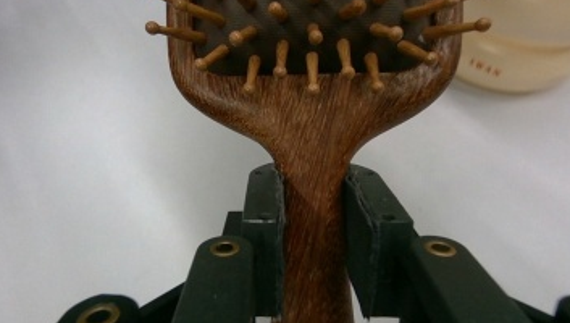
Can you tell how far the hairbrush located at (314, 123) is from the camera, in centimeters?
The estimated depth of the hairbrush located at (314, 123) from the camera is 8.8 cm.
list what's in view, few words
wooden hairbrush, dark gripper jaws, cream round object, white surface
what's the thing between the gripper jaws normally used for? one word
Brushing
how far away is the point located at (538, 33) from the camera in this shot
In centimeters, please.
The estimated depth of the point located at (538, 33) from the camera is 18.0 cm.
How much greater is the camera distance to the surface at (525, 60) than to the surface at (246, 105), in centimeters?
The depth of the surface at (525, 60) exceeds that of the surface at (246, 105) by 10.8 cm.
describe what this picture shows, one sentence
A dark gripper has its jaws on either side of the handle of a wooden paddle hairbrush, with a cream-coloured round object at the upper right on a white surface.
